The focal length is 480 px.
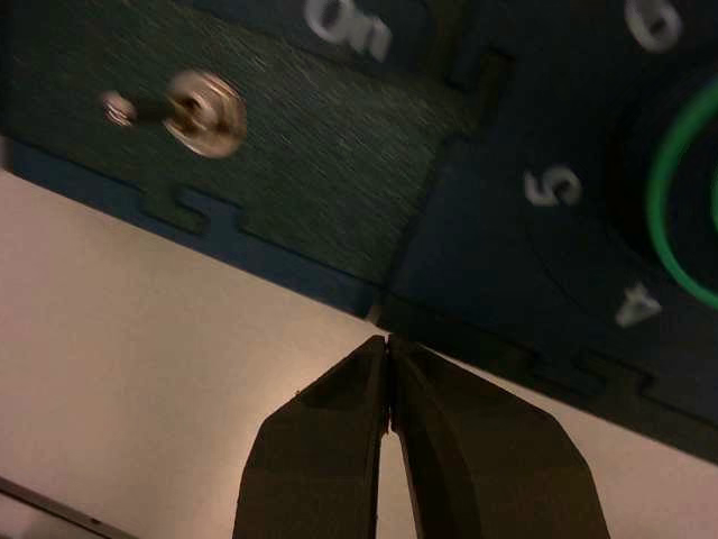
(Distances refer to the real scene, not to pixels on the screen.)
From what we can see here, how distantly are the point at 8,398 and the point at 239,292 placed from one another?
177 millimetres

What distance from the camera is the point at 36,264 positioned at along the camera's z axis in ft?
0.794

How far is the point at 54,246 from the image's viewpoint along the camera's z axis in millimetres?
236

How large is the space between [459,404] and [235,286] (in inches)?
6.14

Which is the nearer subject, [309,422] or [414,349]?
[309,422]

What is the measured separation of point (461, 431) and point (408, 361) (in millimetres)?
36

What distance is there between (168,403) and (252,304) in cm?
8.6

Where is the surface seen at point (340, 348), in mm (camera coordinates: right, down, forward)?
(-9, 37, 226)

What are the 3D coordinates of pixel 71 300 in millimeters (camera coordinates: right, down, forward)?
(-149, 16, 247)

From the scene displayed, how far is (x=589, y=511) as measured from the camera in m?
0.069

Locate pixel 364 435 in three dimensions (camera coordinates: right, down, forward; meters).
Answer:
(0.001, 0.028, 0.079)

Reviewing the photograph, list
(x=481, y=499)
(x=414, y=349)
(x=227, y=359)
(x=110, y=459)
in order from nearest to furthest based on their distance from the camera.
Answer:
1. (x=481, y=499)
2. (x=414, y=349)
3. (x=227, y=359)
4. (x=110, y=459)

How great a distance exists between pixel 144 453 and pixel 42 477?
0.087m

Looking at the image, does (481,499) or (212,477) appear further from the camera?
(212,477)

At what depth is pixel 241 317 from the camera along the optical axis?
0.230 metres

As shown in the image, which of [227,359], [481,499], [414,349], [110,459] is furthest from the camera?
[110,459]

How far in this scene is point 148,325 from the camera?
0.243m

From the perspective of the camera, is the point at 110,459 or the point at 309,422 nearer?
the point at 309,422

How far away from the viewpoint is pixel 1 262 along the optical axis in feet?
0.807

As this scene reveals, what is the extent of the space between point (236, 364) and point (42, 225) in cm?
11.6

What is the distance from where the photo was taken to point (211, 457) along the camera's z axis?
0.271 meters

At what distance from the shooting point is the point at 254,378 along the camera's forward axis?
0.797 ft

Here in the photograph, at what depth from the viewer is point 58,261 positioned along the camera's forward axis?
9.39 inches
